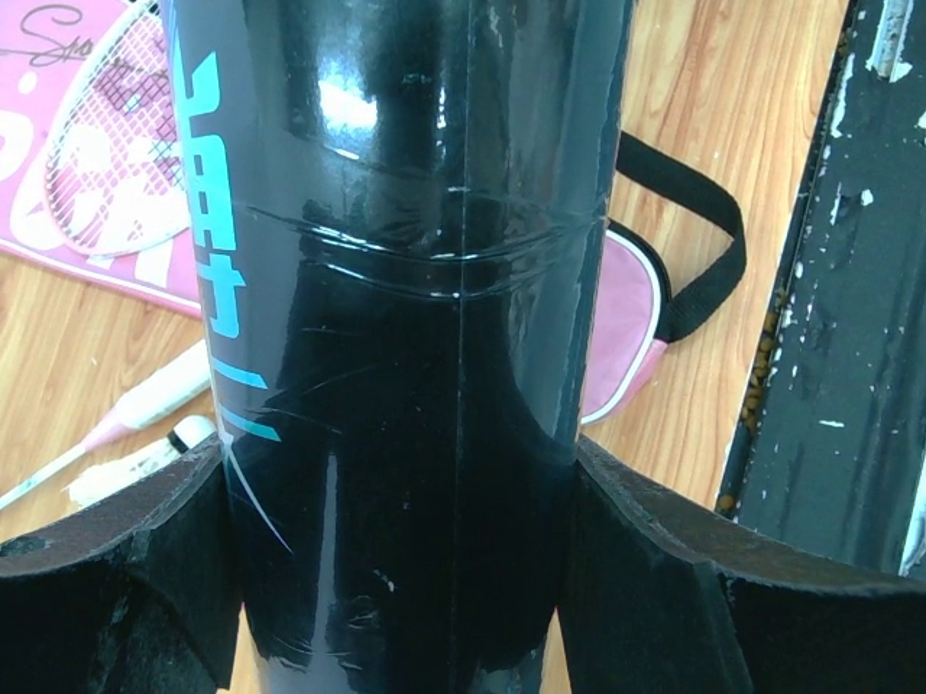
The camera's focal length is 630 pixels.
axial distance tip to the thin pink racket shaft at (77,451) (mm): 128
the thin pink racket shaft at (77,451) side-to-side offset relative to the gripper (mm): left by 221
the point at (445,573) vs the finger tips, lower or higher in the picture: lower
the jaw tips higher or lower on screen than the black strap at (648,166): lower
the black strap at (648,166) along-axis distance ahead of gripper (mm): 193
